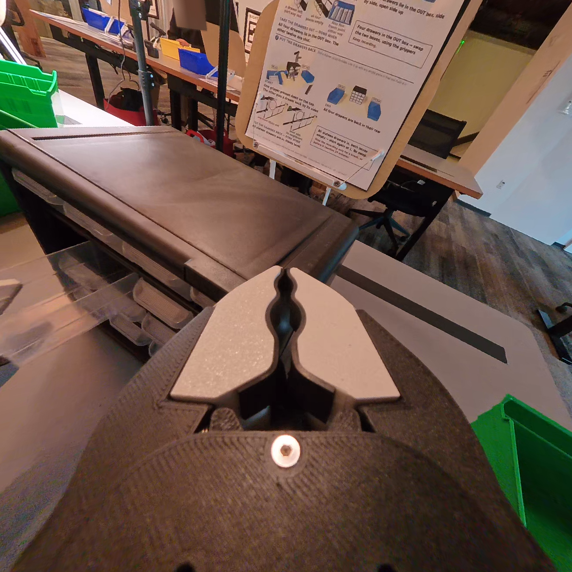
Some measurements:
**Question:** distance from camera to the pulled-out drawer at (71, 297) (centimeters)? Leave out the unit.
**Answer:** 18.0

**Question:** Which has the larger depth value, the instruction board at (340, 93) or the green bin at (28, 93)?
**Answer:** green bin

**Question:** For the log: distance between the pulled-out drawer at (71, 297) and the instruction board at (340, 93) (centimeters)? Leave out the unit.
**Answer:** 49.5

**Question:** Which sits closer to the camera, pixel (77, 448) or pixel (389, 327), in this frame?
**Answer:** pixel (77, 448)

**Question:** what is distance of the grey table at (433, 325) to the camera
Use centimeters. Leave out the unit.
**Answer:** 49.8

**Question:** please estimate depth for pixel (382, 26)
Use centimeters. Leave out the unit.
**Answer:** 37.1

**Question:** Which has more distance from the camera: pixel (388, 107) or pixel (351, 330)?
**Answer:** pixel (388, 107)

